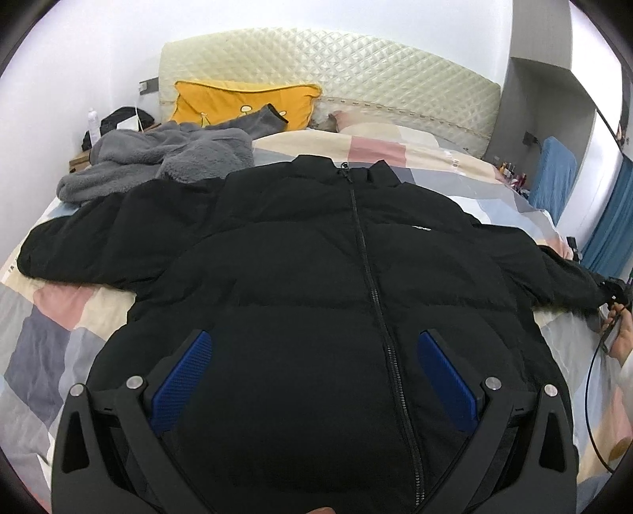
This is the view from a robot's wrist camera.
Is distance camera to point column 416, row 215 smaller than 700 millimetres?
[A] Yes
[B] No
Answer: A
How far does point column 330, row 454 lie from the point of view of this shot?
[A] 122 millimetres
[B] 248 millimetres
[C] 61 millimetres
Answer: A
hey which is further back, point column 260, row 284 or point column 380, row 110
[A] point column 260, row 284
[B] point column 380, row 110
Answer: B
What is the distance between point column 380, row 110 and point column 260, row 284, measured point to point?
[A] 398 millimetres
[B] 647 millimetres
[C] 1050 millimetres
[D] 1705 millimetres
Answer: C
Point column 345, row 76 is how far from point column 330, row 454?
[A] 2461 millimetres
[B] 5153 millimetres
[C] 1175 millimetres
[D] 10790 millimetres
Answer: C
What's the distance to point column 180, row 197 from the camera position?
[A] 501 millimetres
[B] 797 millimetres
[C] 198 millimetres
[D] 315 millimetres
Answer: D
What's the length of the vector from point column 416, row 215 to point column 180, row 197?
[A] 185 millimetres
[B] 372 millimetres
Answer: B
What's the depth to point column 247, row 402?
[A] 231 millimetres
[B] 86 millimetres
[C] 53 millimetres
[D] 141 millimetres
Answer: D
